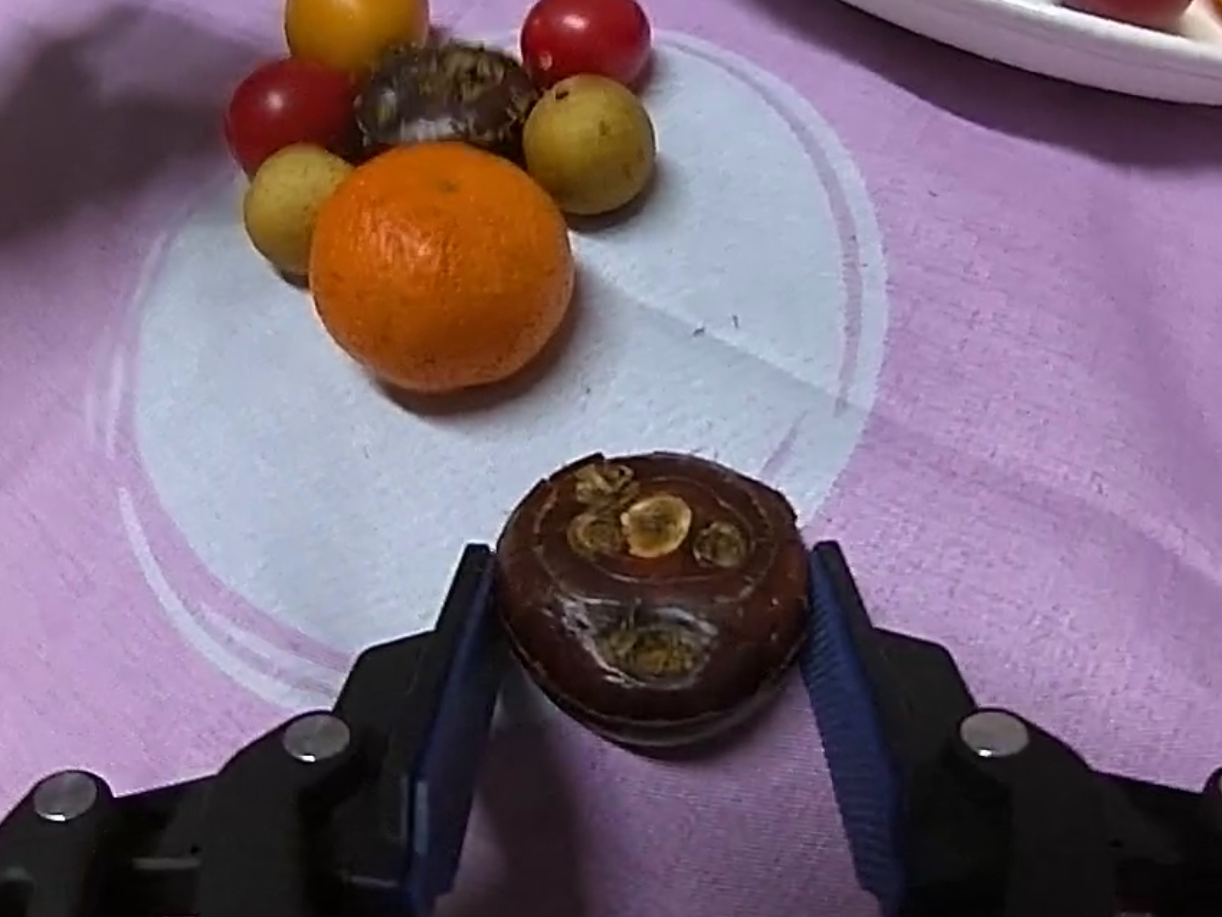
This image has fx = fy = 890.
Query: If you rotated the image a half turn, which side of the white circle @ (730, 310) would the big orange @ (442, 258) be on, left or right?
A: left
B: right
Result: B
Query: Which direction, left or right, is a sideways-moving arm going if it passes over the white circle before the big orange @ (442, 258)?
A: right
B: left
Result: B
